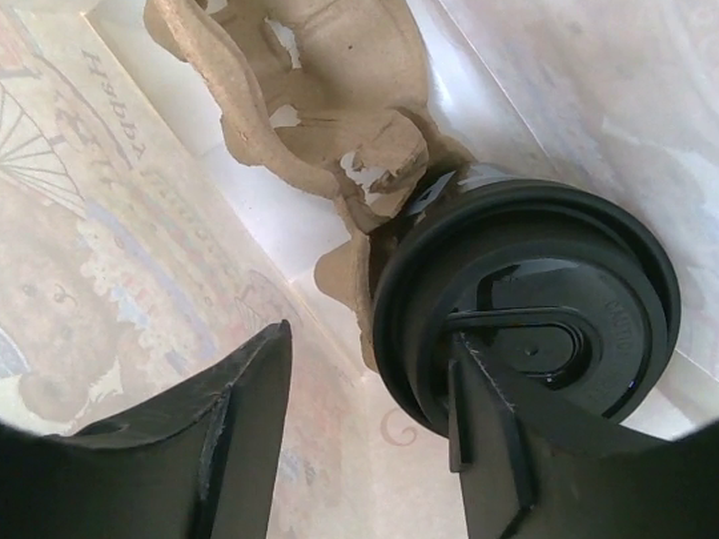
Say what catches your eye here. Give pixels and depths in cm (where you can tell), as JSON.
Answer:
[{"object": "takeout coffee", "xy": [547, 290], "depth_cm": 13.7}, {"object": "cardboard carrier", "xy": [309, 49]}]

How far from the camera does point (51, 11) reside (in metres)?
0.21

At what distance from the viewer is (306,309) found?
10.67 inches

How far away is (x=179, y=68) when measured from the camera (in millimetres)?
221

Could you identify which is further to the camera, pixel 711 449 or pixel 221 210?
pixel 221 210

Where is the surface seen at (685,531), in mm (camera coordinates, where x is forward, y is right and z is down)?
(40, 26, 21)

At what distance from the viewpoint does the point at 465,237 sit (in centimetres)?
14.1

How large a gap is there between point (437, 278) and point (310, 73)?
10.9 cm

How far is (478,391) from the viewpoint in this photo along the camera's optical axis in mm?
102

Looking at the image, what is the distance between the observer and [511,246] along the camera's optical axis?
13.3 cm

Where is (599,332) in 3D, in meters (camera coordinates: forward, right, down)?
(0.138, 0.065, 0.017)

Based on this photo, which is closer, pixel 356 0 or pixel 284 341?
pixel 284 341

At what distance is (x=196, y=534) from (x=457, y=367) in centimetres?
7.2

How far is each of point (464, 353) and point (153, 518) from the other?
0.08 meters

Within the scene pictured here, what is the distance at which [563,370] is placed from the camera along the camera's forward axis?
0.14m

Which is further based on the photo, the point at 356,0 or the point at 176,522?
the point at 356,0

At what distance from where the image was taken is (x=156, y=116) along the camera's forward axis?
232 mm
